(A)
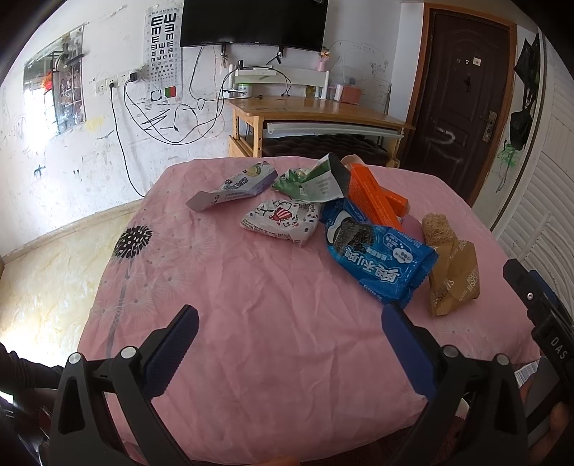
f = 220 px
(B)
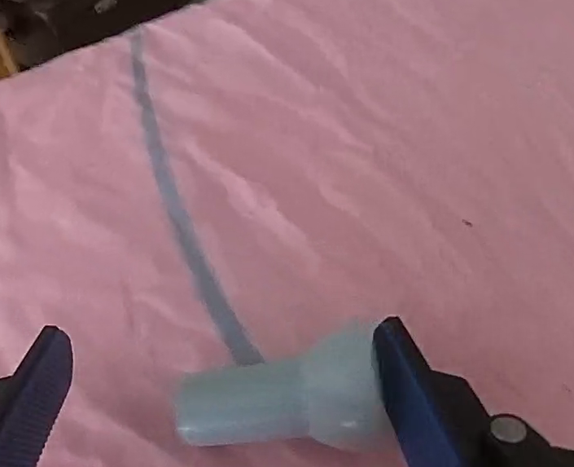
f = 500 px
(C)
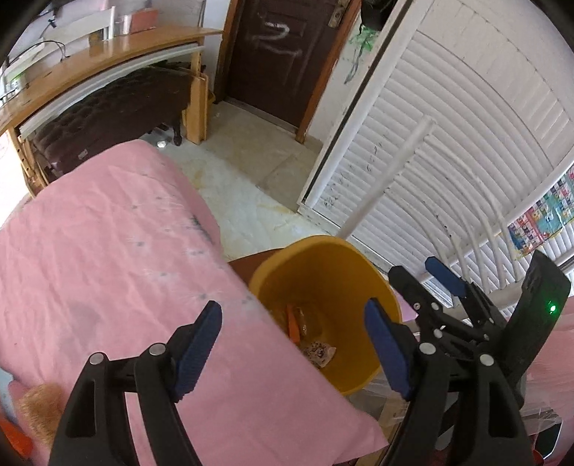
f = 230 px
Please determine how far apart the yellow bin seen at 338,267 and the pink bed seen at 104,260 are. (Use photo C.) roughly 34.9 centimeters
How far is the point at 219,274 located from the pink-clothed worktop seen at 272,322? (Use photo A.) roughly 6.1 centimeters
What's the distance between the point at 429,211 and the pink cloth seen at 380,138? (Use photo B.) roughly 3.5 centimeters
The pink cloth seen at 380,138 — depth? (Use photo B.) roughly 18.1 centimeters
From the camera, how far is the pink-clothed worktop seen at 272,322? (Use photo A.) roughly 15.1 centimeters
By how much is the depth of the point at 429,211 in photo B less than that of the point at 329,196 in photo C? 85.1 centimeters
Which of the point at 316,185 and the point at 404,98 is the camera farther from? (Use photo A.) the point at 404,98
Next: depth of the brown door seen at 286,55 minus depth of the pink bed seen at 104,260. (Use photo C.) roughly 105.9 centimeters
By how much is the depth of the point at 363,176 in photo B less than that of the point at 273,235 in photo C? 92.7 centimeters
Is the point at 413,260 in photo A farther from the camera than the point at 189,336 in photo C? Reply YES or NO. YES
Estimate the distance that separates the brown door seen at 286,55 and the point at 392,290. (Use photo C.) roughly 156.5 centimeters
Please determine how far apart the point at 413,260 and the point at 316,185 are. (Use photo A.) roughly 10.4 centimeters
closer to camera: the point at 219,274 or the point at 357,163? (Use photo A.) the point at 219,274
